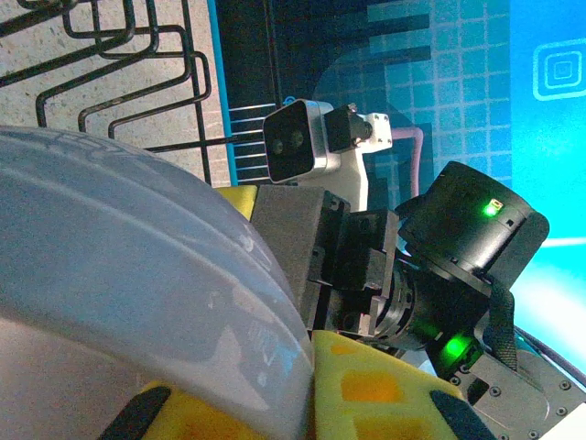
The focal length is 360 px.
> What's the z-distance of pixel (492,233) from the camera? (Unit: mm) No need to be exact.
roughly 209mm
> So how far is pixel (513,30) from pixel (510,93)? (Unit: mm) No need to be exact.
roughly 83mm
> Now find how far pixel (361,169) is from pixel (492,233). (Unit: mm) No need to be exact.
roughly 88mm
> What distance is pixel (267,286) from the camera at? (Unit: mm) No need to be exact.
roughly 66mm
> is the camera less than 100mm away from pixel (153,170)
yes
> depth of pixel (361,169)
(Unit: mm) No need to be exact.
roughly 200mm
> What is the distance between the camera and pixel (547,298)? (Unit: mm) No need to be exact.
roughly 544mm
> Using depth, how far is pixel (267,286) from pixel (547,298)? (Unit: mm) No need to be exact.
roughly 630mm
